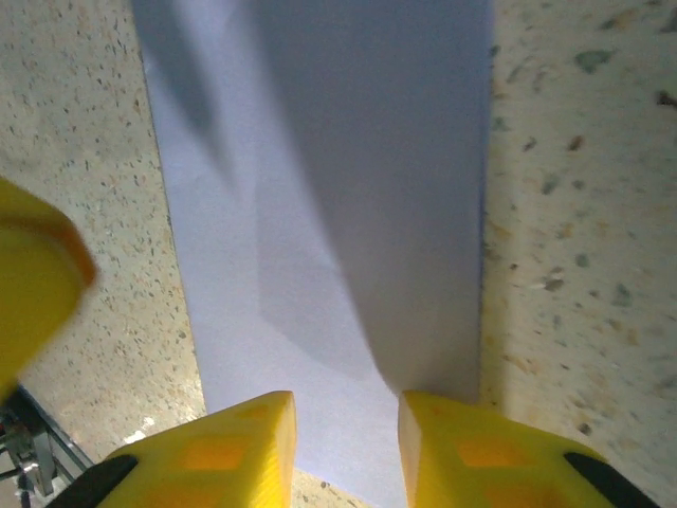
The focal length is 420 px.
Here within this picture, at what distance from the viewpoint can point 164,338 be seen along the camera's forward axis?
0.515ft

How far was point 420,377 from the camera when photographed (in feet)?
0.30

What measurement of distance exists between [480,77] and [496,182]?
0.70 inches

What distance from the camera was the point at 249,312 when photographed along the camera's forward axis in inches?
4.82

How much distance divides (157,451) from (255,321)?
0.06m

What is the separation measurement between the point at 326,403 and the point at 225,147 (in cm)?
7.4

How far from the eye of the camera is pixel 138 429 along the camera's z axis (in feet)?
0.64

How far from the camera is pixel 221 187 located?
116 millimetres

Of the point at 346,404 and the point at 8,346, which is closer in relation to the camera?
the point at 8,346

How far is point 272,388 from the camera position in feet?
0.41

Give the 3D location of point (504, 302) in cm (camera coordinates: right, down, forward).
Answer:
(3.0, 0.8, 7.6)

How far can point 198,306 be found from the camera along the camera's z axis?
137mm

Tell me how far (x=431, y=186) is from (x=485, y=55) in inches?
0.93

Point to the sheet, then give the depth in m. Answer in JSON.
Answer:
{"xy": [317, 213], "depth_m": 0.097}

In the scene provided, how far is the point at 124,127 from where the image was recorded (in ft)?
0.45

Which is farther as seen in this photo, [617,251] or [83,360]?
[83,360]

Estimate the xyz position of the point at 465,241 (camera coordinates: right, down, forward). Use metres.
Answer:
(0.024, -0.003, 0.078)
